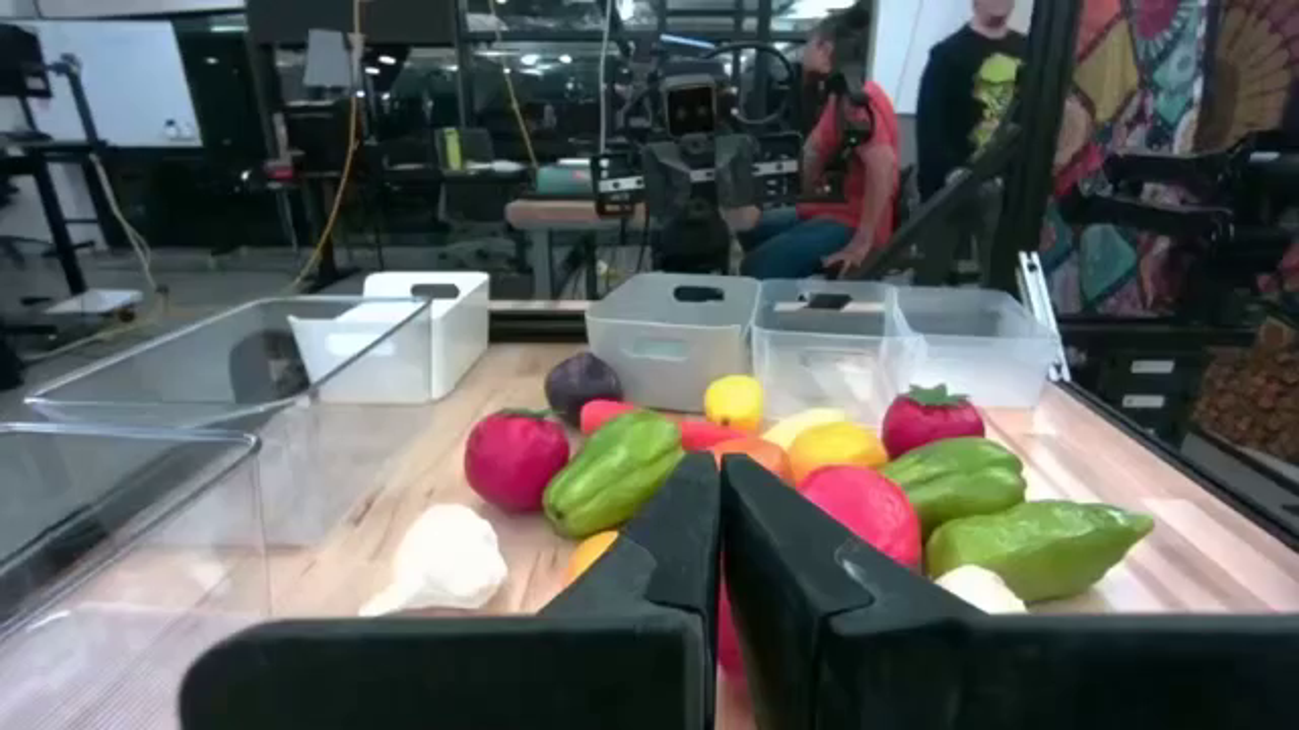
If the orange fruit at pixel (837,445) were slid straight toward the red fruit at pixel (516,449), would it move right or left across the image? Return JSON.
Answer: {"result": "left"}
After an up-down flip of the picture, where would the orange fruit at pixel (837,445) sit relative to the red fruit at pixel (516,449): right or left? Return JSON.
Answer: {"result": "right"}
